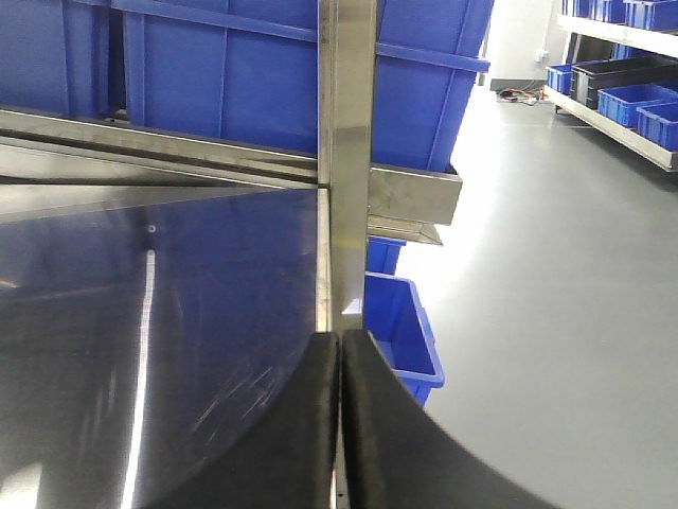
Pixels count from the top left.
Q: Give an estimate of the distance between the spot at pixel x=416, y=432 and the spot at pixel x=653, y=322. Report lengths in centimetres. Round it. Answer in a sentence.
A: The spot at pixel x=416, y=432 and the spot at pixel x=653, y=322 sit about 196 cm from each other.
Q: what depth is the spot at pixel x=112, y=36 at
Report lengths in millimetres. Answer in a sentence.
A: The range from the camera to the spot at pixel x=112, y=36 is 699 mm.
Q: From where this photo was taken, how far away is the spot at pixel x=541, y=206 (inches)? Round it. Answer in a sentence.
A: The spot at pixel x=541, y=206 sits 103 in from the camera.
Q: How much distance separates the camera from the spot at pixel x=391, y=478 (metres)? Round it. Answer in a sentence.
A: The camera sees the spot at pixel x=391, y=478 at a depth of 0.06 m.
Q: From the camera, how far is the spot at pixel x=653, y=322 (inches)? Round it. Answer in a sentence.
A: The distance from the camera to the spot at pixel x=653, y=322 is 68 in.
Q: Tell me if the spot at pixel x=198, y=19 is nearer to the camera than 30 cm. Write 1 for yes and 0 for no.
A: 0
